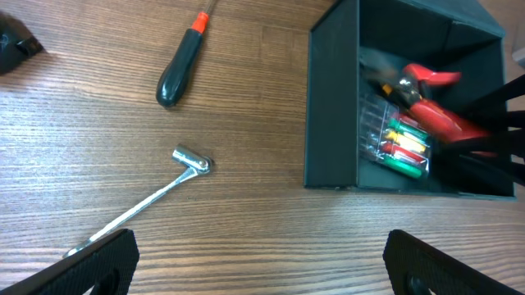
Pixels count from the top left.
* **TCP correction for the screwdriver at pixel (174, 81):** left 75mm, then up 24mm
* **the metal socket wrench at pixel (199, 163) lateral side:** left
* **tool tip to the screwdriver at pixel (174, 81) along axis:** 158mm
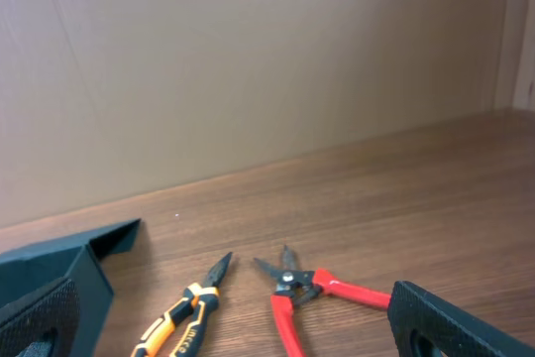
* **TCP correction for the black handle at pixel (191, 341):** left 40mm, then down 180mm
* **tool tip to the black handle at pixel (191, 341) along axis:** 126mm
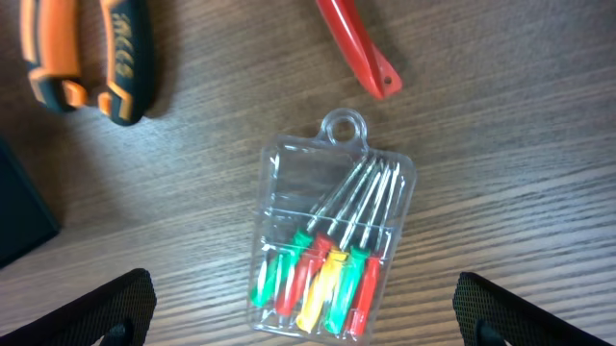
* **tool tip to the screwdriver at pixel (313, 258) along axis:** 58mm
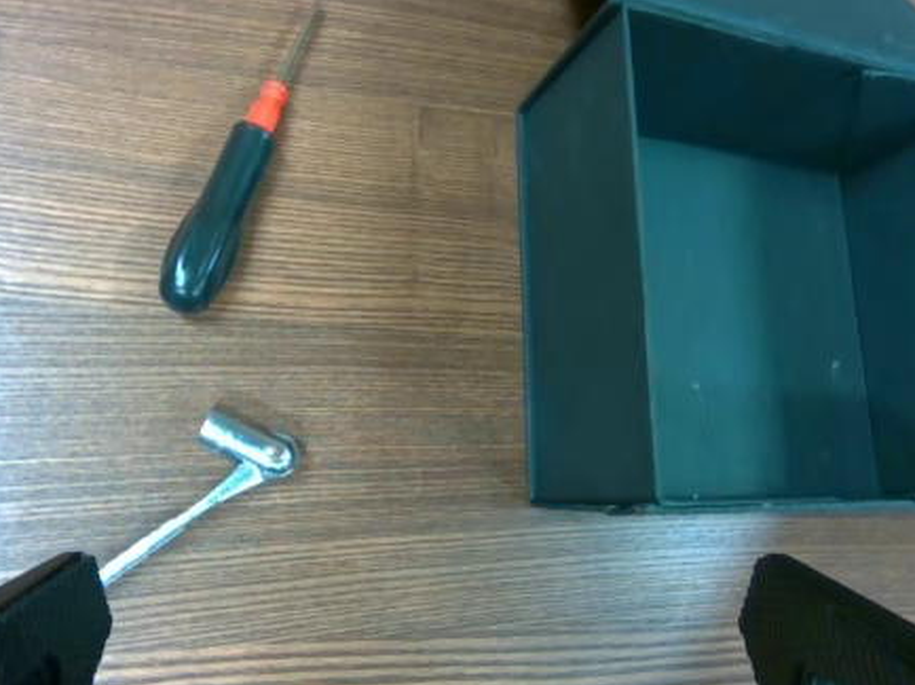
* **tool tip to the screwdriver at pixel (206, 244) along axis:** 160mm
